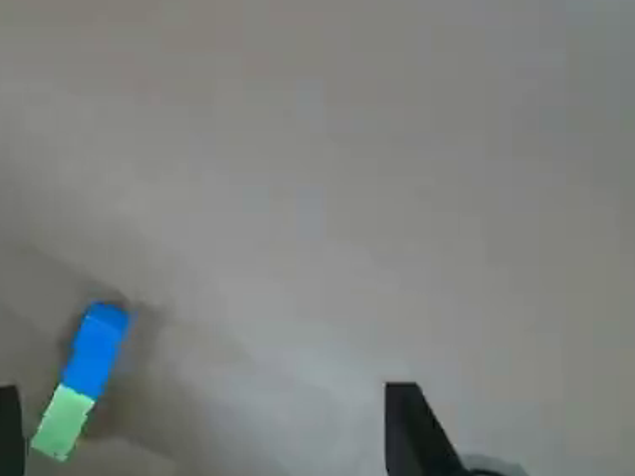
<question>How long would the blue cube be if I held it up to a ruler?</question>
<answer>0.042 metres</answer>
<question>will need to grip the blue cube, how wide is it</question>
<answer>0.021 metres</answer>
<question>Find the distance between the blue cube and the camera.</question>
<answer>0.305 metres</answer>
